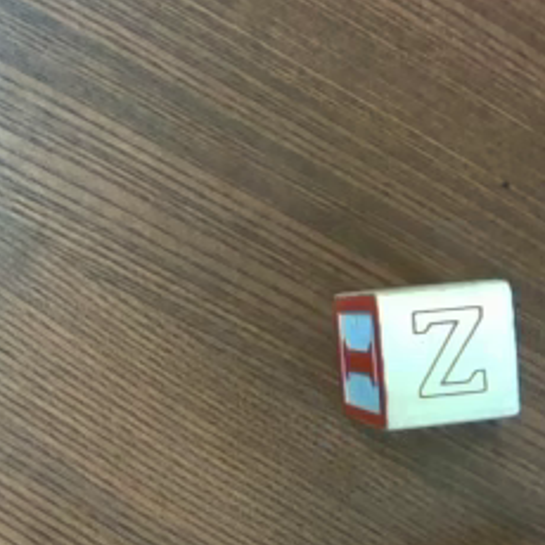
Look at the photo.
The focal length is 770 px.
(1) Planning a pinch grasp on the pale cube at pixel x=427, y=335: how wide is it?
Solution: 3.7 cm or so.
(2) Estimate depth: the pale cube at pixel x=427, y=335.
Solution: It's 16.3 cm away.
